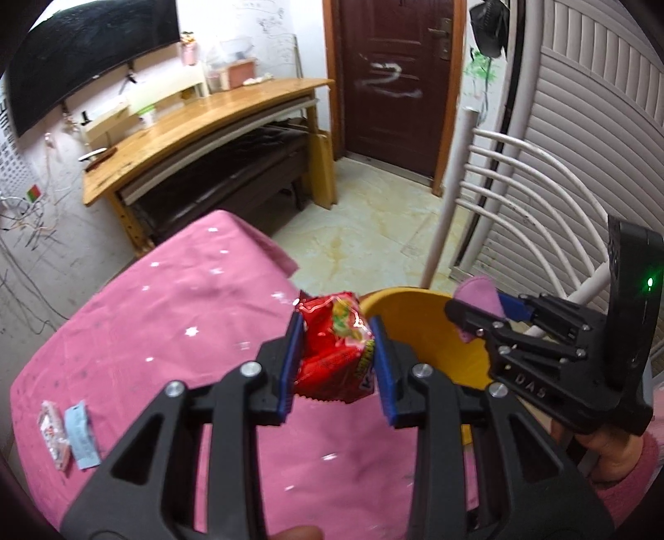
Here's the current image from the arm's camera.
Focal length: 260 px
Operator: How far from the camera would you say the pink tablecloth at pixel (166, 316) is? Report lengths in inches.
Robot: 8.5 in
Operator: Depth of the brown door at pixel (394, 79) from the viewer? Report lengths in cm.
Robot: 127.9 cm
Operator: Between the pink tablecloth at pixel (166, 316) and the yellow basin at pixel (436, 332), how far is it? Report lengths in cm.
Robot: 39.0 cm
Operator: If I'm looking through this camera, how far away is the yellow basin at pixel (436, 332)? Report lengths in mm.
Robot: 395 mm
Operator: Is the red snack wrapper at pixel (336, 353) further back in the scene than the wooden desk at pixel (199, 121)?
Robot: No
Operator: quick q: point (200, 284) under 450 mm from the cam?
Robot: Yes
